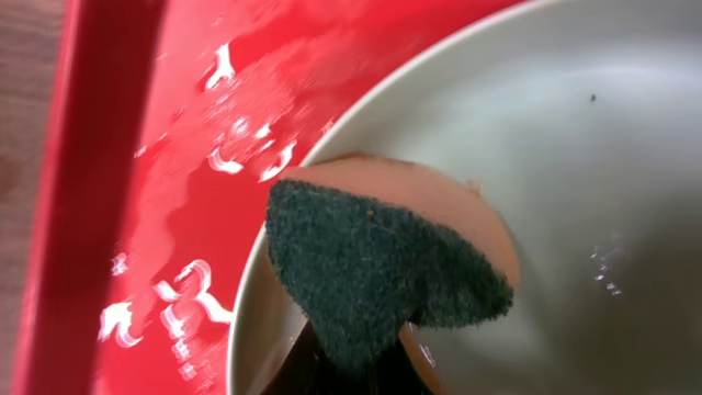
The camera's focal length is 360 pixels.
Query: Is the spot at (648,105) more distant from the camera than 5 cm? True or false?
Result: true
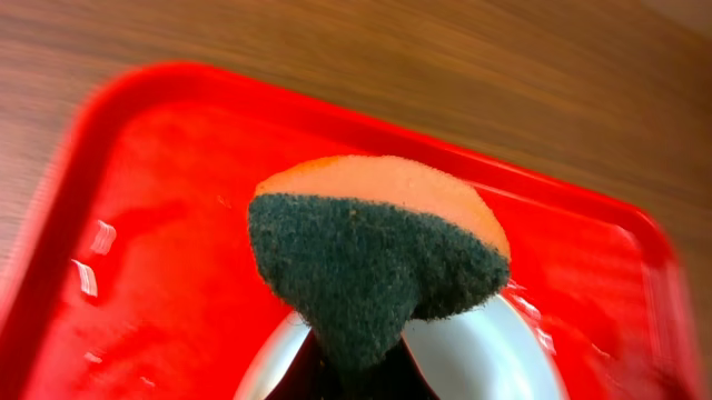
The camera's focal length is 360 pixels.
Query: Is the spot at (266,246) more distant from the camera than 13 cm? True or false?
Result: false
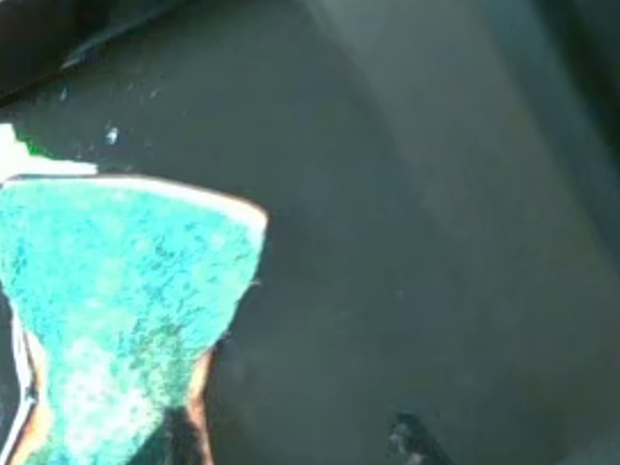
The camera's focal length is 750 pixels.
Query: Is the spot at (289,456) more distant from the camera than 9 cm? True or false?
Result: true
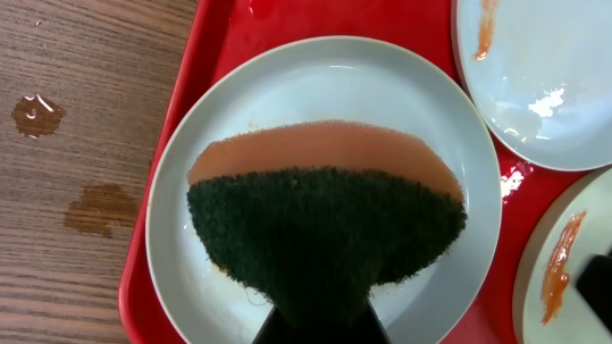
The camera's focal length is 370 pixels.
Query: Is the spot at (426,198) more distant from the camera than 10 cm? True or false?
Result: false
